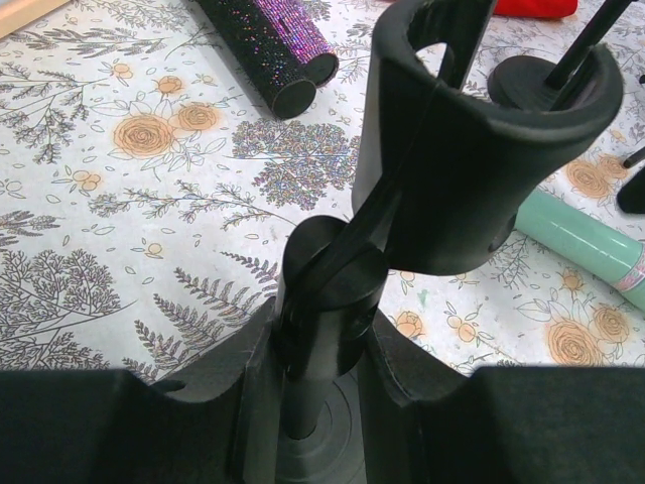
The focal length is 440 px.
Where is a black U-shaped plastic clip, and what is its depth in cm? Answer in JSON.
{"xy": [471, 151], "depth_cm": 6.4}
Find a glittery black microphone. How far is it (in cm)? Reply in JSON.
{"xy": [278, 45], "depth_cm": 33.2}
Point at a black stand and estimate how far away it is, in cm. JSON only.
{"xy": [527, 80], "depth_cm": 41.0}
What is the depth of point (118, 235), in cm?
25.9
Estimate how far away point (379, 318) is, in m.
0.118
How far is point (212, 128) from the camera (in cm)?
31.8
